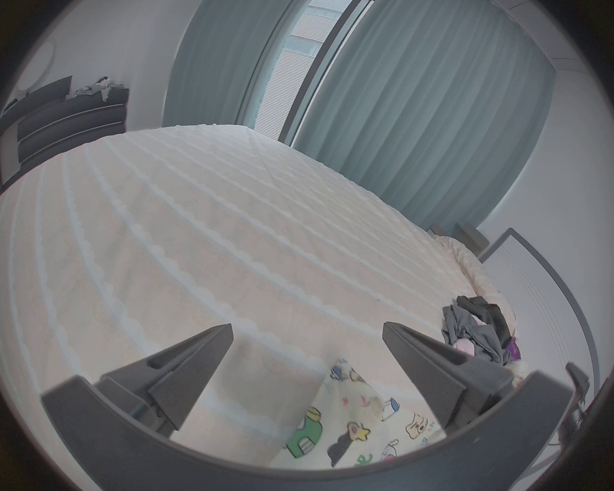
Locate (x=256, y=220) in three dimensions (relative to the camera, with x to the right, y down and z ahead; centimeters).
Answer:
(-8.8, -4.3, 28.3)

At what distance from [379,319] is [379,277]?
0.105m

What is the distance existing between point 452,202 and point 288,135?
145.7 cm

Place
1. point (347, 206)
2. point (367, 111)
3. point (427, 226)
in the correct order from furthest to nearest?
point (427, 226)
point (367, 111)
point (347, 206)

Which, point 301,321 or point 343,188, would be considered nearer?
point 301,321

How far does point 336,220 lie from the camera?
1.388 feet

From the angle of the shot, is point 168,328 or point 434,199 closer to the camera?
point 168,328

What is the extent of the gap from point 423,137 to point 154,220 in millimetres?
1420

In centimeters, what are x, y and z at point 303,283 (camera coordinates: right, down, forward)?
(-0.4, 5.4, 23.0)

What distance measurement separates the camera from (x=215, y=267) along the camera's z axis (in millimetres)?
187

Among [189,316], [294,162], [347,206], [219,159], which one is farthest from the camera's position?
[294,162]

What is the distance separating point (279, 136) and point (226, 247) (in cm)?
133.8

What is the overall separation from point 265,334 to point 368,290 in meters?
0.195

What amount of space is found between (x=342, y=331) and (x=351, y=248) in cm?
19.5

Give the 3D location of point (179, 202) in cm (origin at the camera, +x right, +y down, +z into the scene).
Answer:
(-21.1, -7.2, 23.1)

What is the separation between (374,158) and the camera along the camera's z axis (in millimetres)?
1046

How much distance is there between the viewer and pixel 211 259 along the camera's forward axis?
191 mm

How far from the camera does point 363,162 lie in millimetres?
1085

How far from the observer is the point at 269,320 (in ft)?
0.563

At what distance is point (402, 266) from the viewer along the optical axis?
15.97 inches

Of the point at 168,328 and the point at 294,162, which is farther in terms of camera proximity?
the point at 294,162

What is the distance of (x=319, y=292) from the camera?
229 mm

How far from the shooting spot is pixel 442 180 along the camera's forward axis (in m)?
0.974
